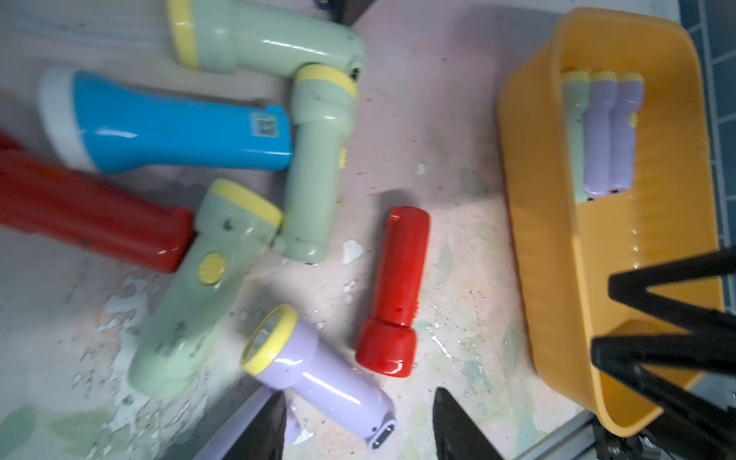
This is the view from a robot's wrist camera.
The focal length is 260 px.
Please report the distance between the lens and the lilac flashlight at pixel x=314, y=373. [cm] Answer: Estimated at 17.0 cm.
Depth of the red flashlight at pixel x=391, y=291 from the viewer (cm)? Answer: Around 19.4 cm.
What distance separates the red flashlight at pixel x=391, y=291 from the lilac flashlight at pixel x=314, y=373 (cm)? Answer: Around 7.5 cm.
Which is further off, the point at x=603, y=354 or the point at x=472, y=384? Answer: I think the point at x=472, y=384.
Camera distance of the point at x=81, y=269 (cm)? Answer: It's 15.8 cm away.
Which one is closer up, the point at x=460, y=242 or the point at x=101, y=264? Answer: The point at x=101, y=264 is nearer.
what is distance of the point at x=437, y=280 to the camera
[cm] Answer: The camera is 24.7 cm from the point at x=437, y=280.
